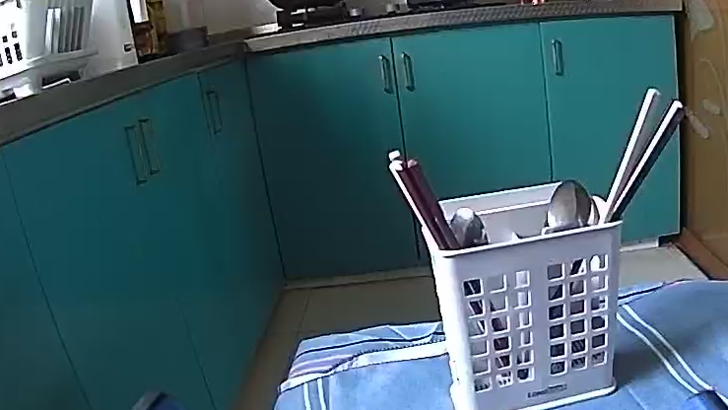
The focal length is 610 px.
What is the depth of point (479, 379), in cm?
46.2
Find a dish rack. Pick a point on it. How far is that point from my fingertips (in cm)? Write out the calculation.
Where the fingertips would meet: at (429, 379), depth ~ 13.1 cm
Dish rack: at (525, 301), depth ~ 44.5 cm
Ahead = object depth - fingertip depth = 44.5 - 13.1 = 31.4 cm
Right of the fingertips ~ 7.1 cm
Down from the fingertips ~ 2.4 cm
Total distance = sqrt(ahead**2 + right**2 + down**2) = sqrt(31.4**2 + 7.1**2 + 2.4**2) = 32.3 cm
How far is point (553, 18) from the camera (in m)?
1.634
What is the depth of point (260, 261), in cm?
162.7
